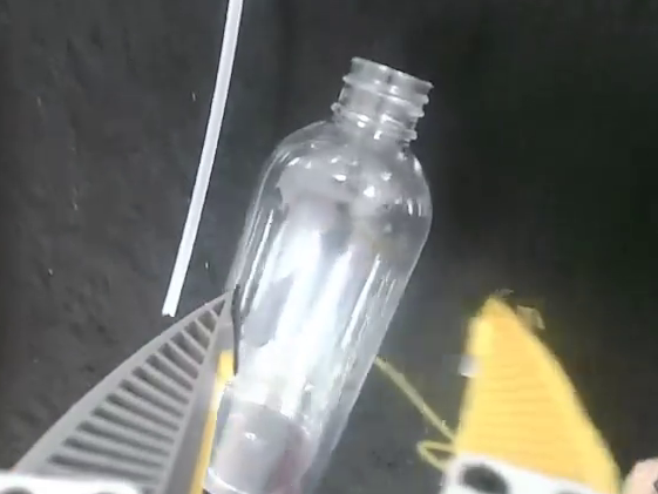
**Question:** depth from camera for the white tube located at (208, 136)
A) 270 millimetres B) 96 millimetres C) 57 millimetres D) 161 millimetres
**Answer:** D) 161 millimetres

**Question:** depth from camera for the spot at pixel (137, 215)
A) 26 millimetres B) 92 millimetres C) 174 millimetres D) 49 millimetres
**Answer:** C) 174 millimetres

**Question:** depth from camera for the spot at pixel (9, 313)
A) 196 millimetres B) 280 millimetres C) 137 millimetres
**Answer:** A) 196 millimetres

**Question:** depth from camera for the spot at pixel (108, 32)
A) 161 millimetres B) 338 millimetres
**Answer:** A) 161 millimetres

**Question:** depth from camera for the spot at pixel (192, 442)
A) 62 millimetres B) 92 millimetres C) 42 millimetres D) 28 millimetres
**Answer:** B) 92 millimetres

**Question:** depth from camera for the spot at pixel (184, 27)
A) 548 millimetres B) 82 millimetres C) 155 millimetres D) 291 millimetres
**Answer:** C) 155 millimetres

